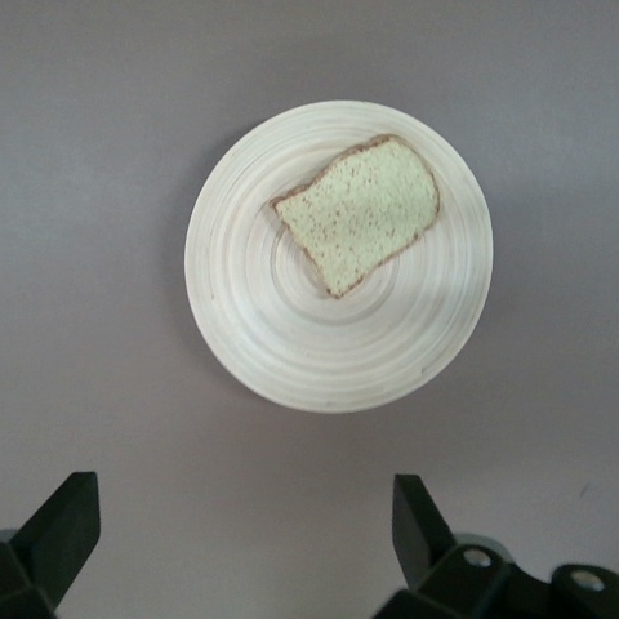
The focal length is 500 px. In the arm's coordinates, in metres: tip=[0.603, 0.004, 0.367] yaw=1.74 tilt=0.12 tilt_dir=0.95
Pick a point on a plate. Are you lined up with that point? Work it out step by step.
Plate: pixel (248, 323)
Where the gripper would land: (238, 318)
Error right in the image ≈ 0.009 m
Error up in the image ≈ -0.005 m
Image right, in the arm's axes = (cos(yaw), sin(yaw)) = (cos(1.74), sin(1.74)) = (-0.168, 0.986)
Image up, in the arm's axes = (-sin(yaw), cos(yaw)) = (-0.986, -0.168)
Move = error right · image right + error up · image up = 0.009 · (-0.168, 0.986) + (-0.005) · (-0.986, -0.168) = (0.003, 0.010) m
Goal = tip + move = (0.603, 0.004) + (0.003, 0.010) = (0.606, 0.014) m
Distance to move = √(0.003² + 0.010²) = 0.010 m
Lined up (within 0.02 m)? 0.010 < 0.02, so yes
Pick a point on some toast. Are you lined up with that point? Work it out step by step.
Toast: pixel (357, 213)
Where the gripper would land: (238, 318)
Error right in the image ≈ 0.119 m
Error up in the image ≈ 0.102 m
Image right, in the arm's axes = (cos(yaw), sin(yaw)) = (cos(1.74), sin(1.74)) = (-0.168, 0.986)
Image up, in the arm's axes = (-sin(yaw), cos(yaw)) = (-0.986, -0.168)
Move = error right · image right + error up · image up = 0.119 · (-0.168, 0.986) + 0.102 · (-0.986, -0.168) = (-0.121, 0.100) m
Goal = tip + move = (0.603, 0.004) + (-0.121, 0.100) = (0.482, 0.104) m
Distance to move = √((-0.121)² + 0.100²) = 0.157 m
Lined up (within 0.02 m)? 0.157 ≥ 0.02, so no
